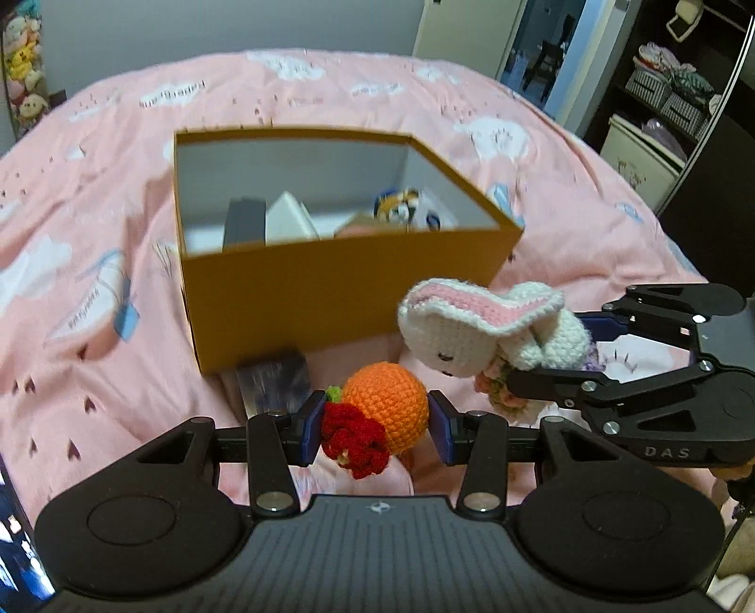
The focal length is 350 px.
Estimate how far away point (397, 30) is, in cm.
170.6
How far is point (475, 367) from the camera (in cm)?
17.6
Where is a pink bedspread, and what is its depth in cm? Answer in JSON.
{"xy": [98, 369], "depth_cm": 20.4}
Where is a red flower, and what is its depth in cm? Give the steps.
Position in the image: (352, 439)
Edges: (323, 415), (386, 466)
Size in pixels = √((386 - 323)² + (466 - 415)²) = 81 px
Actual size ≈ 3.0 cm
Distance from the camera = focal length × actual size / size in pixels = 350 × 3.0 / 81 = 13.0 cm
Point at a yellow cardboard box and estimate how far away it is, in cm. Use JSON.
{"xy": [255, 299], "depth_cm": 21.7}
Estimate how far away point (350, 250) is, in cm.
22.6
